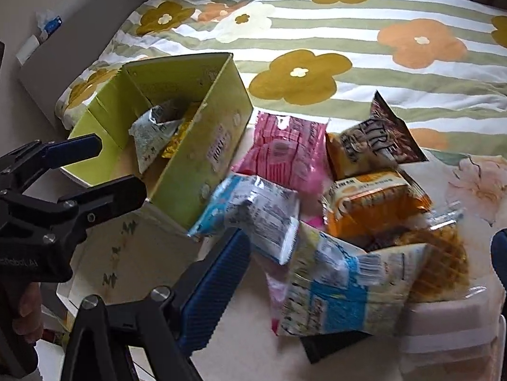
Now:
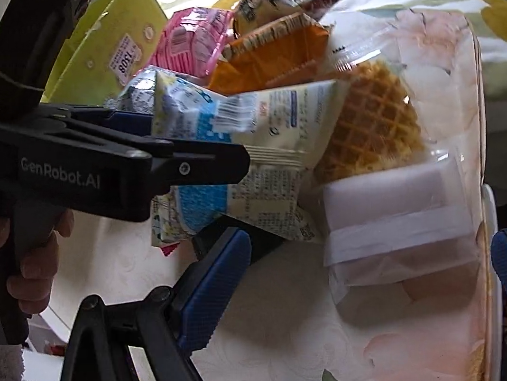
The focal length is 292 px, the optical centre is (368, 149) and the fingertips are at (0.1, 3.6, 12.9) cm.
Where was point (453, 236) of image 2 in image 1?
[480, 344]
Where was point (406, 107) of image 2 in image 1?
[464, 261]
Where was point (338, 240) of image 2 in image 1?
[415, 341]
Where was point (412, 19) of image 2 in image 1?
[471, 170]
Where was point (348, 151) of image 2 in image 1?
[425, 286]
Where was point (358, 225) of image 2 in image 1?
[429, 334]
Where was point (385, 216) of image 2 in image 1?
[445, 331]
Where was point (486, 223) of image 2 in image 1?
[499, 337]
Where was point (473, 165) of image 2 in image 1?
[496, 300]
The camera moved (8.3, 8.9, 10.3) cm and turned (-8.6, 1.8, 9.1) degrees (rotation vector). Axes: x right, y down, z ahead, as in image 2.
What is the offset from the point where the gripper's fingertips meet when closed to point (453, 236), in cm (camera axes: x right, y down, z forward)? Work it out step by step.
Match in image 1: (480, 344)
Lens distortion: too large to triangulate
Estimated depth: about 15.3 cm
Right of the camera: about 4.8 cm
Down from the camera: about 4.9 cm
Offset = (right, down, depth) - fingertips = (4.8, 4.9, 15.3) - (0.1, 3.6, 12.9) = (4.7, 1.3, 2.4) cm
Is that point where the fingertips would close? no
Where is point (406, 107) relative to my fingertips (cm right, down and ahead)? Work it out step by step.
Match in image 1: (464, 261)
Lens distortion: too large to triangulate
Estimated depth: about 20.5 cm
Right of the camera = (x - centre x) * depth / focal length = (406 - 368) * 20.5 / 292 = 2.7 cm
Down from the camera = (y - centre y) * depth / focal length = (107 - 149) * 20.5 / 292 = -2.9 cm
Offset = (right, down, depth) - fingertips = (2.7, -2.9, 20.5) - (0.1, 3.6, 12.9) = (2.6, -6.5, 7.6) cm
Is that point where the fingertips would close? no
